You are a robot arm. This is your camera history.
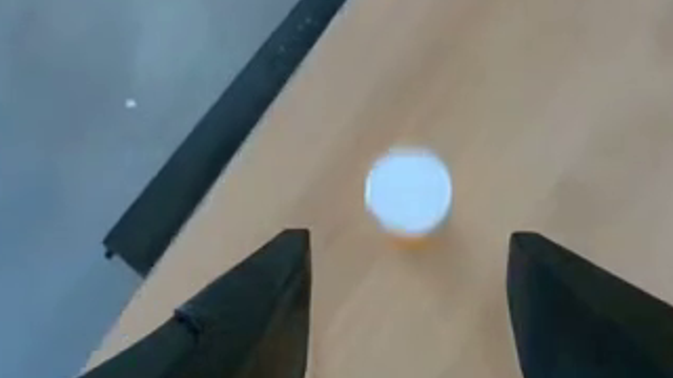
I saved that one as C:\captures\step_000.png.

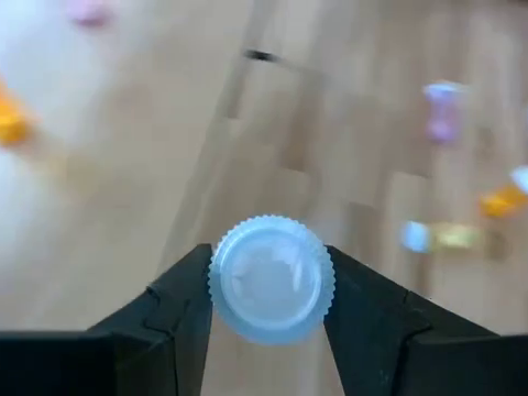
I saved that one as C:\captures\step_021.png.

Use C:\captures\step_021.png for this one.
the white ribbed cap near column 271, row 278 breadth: 0.031 meters
